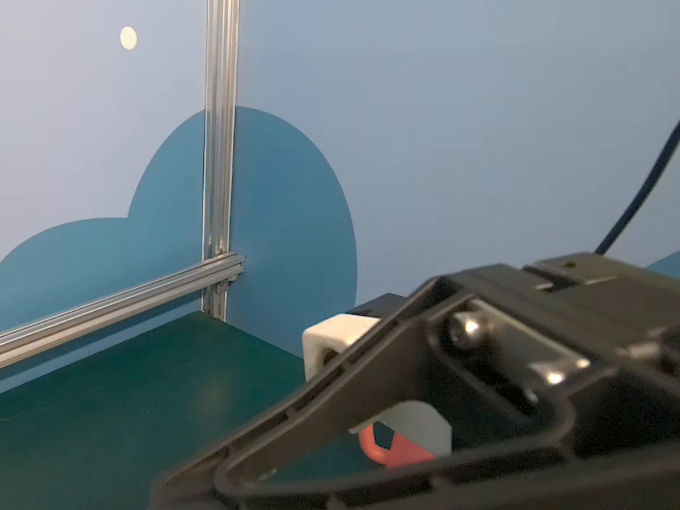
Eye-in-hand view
[request] please estimate depth for pixel <225, 86>
Answer in cm.
[reply] 67.9
[request] quick check: pixel <462, 107> or pixel <105, 461> closer to cam?
[reply] pixel <105, 461>
[request] Which is the far one, pixel <550, 4> or pixel <227, 439>?
[reply] pixel <550, 4>
